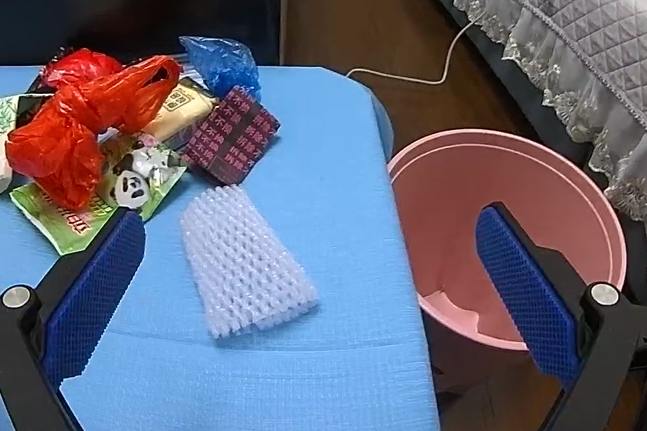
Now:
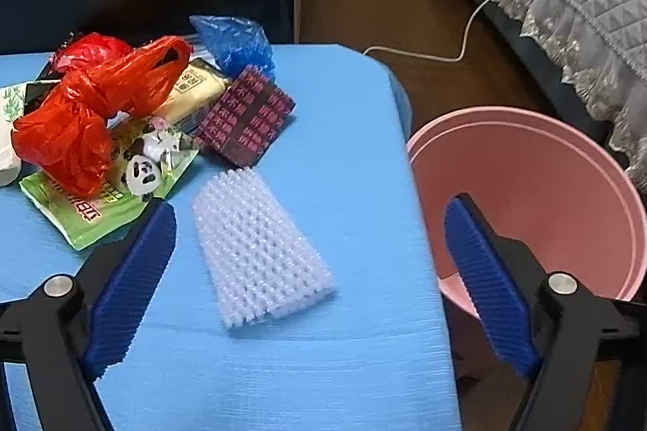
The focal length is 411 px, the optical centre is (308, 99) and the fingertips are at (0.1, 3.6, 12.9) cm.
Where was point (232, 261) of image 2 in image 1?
[219, 274]
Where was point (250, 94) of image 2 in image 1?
[236, 114]
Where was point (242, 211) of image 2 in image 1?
[229, 226]
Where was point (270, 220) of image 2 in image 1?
[256, 235]
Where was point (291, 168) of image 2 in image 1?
[276, 186]
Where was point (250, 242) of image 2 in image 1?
[236, 256]
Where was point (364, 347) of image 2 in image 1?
[345, 358]
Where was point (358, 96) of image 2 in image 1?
[341, 117]
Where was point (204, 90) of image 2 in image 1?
[192, 109]
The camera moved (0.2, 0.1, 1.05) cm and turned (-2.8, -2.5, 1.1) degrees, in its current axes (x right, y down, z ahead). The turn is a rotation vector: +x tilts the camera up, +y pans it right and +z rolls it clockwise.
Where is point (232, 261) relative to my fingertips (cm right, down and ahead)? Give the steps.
Match in image 1: (219, 274)
Lens distortion: too large to triangulate
Depth by eye ≈ 20.7 cm
Right of the camera ≈ -4.2 cm
Down from the camera ≈ 8.8 cm
From the fingertips = (right, down, depth) - fingertips = (-4.2, 8.8, 20.7) - (0.1, 3.6, 12.9) = (-4.3, 5.2, 7.8) cm
Between the fingers? no
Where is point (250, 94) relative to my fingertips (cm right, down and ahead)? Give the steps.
Match in image 1: (236, 114)
Lens distortion: small
Without the rotation = (236, 114) rotated by (2.8, 2.5, -1.1) degrees = (255, 95)
Shift in x = 255 - 250 = 5 px, too small to triangulate
Depth by eye ≈ 31.1 cm
Right of the camera = (x - centre x) × depth / focal length = (250 - 308) × 31.1 / 411 = -4.4 cm
Down from the camera = (y - centre y) × depth / focal length = (94 - 99) × 31.1 / 411 = -0.4 cm
From the fingertips = (right, down, depth) - fingertips = (-4.4, -0.4, 31.1) - (0.1, 3.6, 12.9) = (-4.5, -4.0, 18.2) cm
Between the fingers? no
